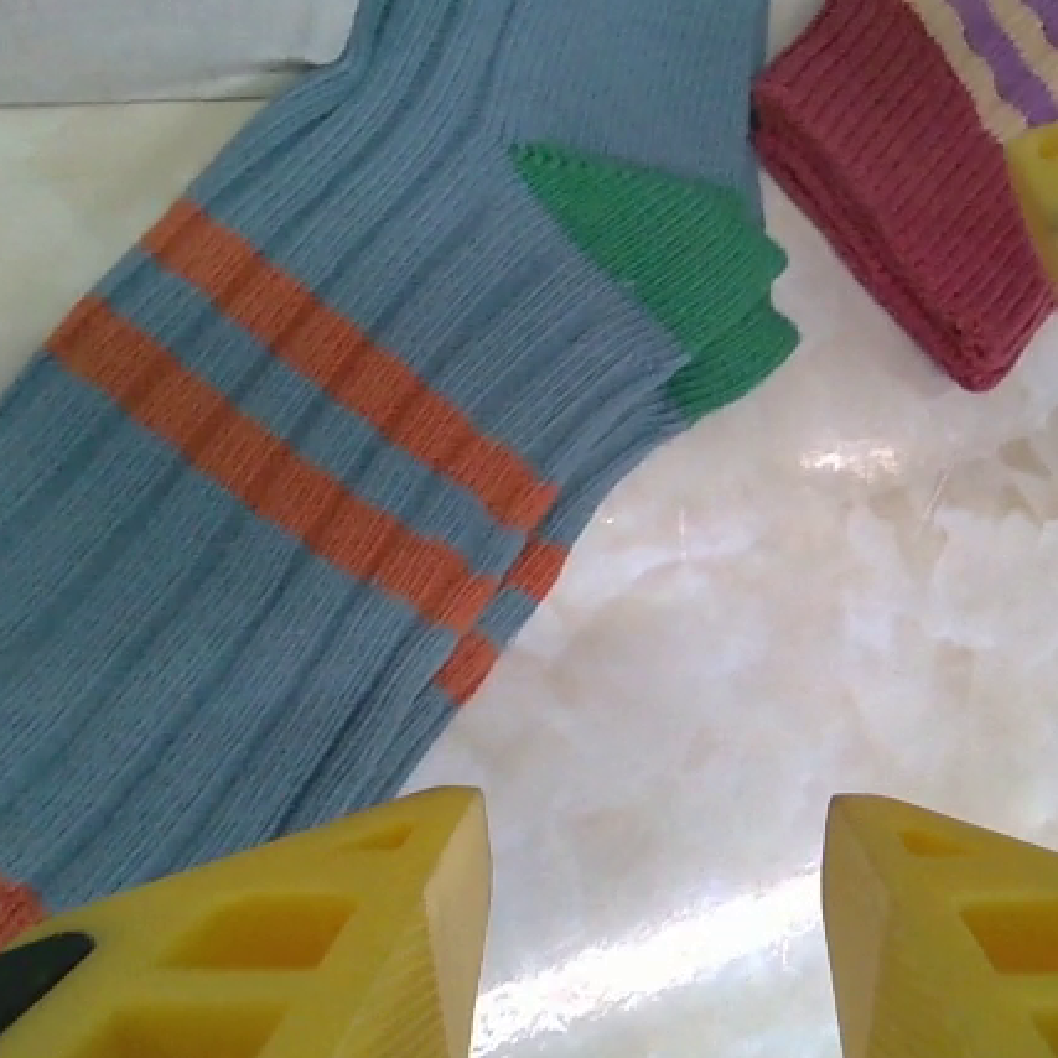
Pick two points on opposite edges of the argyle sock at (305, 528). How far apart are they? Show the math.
Real span ~ 7.3 cm
Endpoints: (59, 329), (452, 647)
Span in the image = sqrt((452 - 59)**2 + (647 - 329)**2) = 506 px
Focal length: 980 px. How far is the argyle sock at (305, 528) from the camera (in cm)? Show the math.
Depth = focal length * real span / span in the image = 980 * 7.3 / 506 = 14.1 cm
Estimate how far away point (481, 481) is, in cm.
15.8
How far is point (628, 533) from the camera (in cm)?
18.0
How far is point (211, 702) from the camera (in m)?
0.139
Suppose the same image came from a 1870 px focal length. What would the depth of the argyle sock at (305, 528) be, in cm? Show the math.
Depth = focal length * real span / span in the image = 1870 * 7.3 / 506 = 27.0 cm
